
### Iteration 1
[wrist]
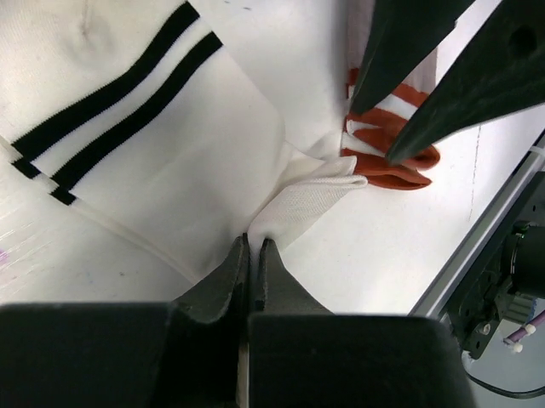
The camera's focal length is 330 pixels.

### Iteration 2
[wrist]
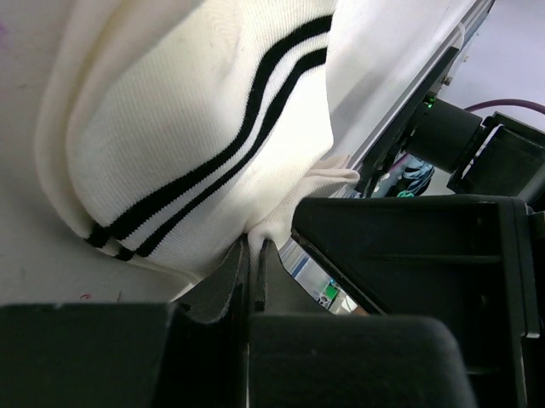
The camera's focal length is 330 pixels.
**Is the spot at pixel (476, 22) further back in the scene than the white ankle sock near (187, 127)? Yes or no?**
Yes

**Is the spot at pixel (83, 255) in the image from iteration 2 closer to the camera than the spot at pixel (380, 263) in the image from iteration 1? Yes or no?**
Yes

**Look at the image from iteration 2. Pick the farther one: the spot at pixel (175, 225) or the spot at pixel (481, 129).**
The spot at pixel (481, 129)

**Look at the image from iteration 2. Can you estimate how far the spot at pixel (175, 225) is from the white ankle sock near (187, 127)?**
Approx. 3.3cm

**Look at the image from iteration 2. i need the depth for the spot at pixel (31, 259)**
Approx. 6.5cm

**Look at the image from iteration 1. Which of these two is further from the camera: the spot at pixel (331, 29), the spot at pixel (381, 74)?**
The spot at pixel (331, 29)

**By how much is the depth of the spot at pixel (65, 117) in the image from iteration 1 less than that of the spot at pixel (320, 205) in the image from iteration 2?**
3.0cm

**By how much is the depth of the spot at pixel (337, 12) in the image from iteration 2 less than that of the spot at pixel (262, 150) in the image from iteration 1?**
4.0cm

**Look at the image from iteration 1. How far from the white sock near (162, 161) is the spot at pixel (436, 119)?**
Approx. 10.7cm

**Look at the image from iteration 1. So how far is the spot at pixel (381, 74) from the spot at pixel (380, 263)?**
Approx. 11.9cm

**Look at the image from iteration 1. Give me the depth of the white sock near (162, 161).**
Approx. 13.1cm

